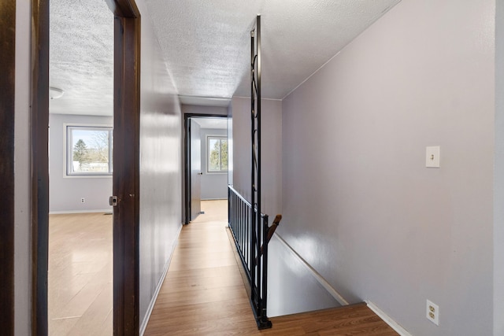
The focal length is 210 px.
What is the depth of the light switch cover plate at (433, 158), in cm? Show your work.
Edges: (433, 146), (432, 168)
True span ≈ 12.7 cm
Span in the image = sqrt((433 - 432)^2 + (168 - 146)^2) = 22 px
Distance = focal length * true span / span in the image = 210 * 12.7 / 22 = 121.2 cm
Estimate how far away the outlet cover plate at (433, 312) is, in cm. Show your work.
Edges: (427, 299), (438, 325)
True span ≈ 16.1 cm
Span in the image = sqrt((438 - 427)^2 + (325 - 299)^2) = 28 px
Distance = focal length * true span / span in the image = 210 * 16.1 / 28 = 120.8 cm
